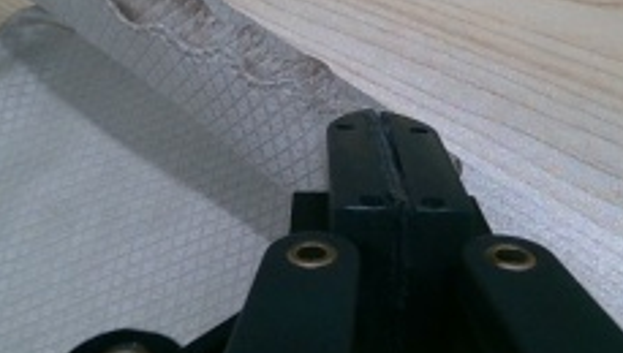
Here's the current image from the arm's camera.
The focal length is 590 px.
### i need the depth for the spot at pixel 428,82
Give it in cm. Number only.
14.6

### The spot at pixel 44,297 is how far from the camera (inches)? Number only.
5.5

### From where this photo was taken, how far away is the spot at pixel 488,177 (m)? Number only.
0.134

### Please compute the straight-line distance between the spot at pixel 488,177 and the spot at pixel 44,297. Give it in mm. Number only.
105

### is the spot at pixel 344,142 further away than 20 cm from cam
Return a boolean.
False

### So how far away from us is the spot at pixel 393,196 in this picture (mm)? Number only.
80

